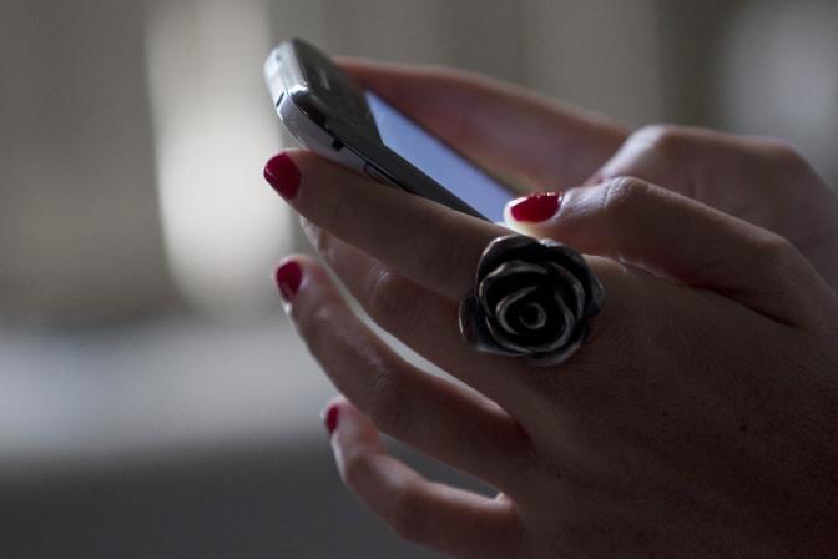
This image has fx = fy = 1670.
A gripper closing on the black flower ring seen at (530, 301) needs an opening of about 3.1 cm.
In camera coordinates, the black flower ring seen at (530, 301) has a depth of 34.9 cm.
